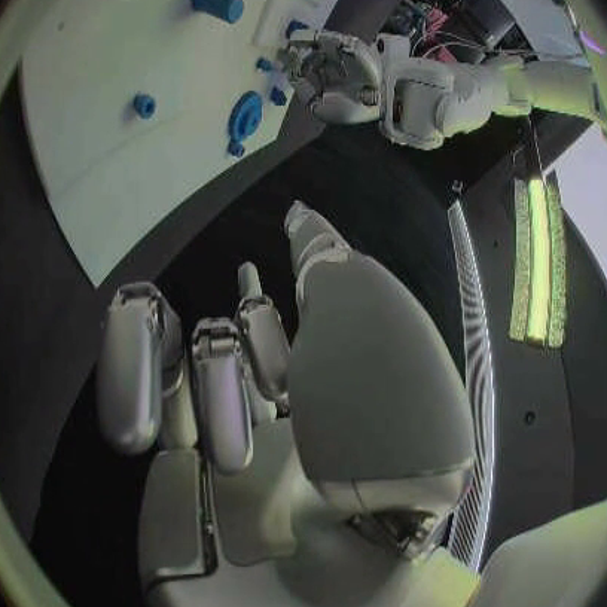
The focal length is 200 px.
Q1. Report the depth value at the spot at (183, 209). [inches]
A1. 9.8 inches or so.

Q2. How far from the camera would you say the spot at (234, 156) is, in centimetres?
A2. 28.5 centimetres from the camera.

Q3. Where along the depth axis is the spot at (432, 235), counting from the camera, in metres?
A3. It's 1.628 metres away.

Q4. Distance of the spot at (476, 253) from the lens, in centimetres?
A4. Around 154.4 centimetres.

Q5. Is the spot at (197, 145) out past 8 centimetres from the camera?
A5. yes

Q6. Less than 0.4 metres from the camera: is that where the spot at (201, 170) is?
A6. yes

